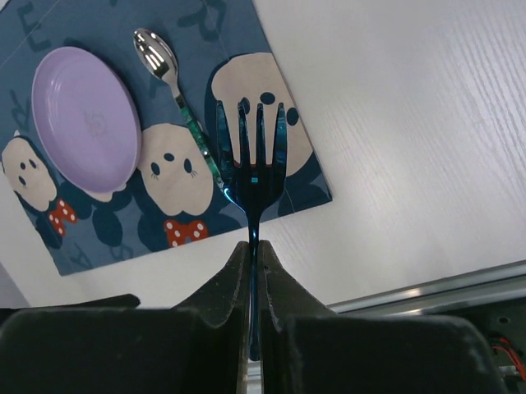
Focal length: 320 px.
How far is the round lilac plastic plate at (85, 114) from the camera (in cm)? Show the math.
Real size ≈ 19.9 cm
Opposite edges: (62, 48), (110, 191)
Size in pixels = √((110 - 62)² + (191 - 48)²) = 151 px
Distance = focal length · real size / size in pixels = 320 · 19.9 / 151 = 42.2 cm
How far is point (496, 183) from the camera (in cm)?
29.2
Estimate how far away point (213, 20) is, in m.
0.343
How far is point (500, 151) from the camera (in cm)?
28.3
